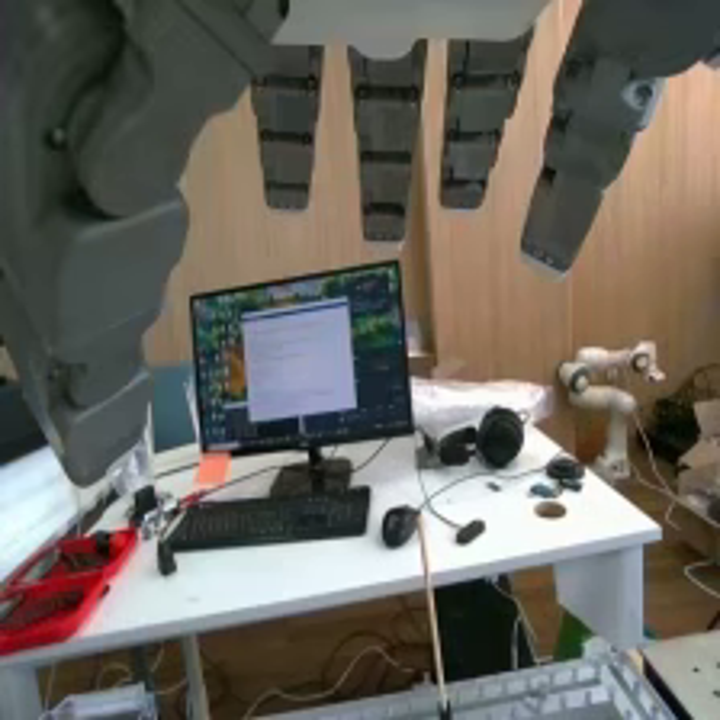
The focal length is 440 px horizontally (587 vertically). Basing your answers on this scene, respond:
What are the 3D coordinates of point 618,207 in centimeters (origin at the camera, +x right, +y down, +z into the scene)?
(150.9, -67.7, 259.7)

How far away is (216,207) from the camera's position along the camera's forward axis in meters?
2.526

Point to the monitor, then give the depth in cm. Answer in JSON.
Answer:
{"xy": [303, 361], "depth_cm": 108.1}

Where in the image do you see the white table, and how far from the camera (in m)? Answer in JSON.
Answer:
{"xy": [290, 576], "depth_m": 0.795}

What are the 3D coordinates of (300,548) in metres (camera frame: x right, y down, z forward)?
(-0.127, 0.284, 0.873)

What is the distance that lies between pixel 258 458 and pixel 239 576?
505mm

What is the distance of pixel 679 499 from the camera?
2016 millimetres

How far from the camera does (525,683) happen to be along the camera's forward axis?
1.472 feet

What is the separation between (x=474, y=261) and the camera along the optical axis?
2496mm

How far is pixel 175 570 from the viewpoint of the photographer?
2.811ft

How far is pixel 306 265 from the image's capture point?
2585 mm

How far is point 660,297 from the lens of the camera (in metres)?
2.688

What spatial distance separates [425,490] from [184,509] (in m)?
0.583

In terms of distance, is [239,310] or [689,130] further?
[689,130]

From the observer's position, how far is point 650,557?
201.6 cm

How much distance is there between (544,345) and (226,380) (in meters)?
2.040

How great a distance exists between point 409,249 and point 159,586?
205.6 centimetres

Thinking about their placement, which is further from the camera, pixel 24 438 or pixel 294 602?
pixel 24 438

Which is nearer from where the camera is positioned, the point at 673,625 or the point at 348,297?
the point at 348,297
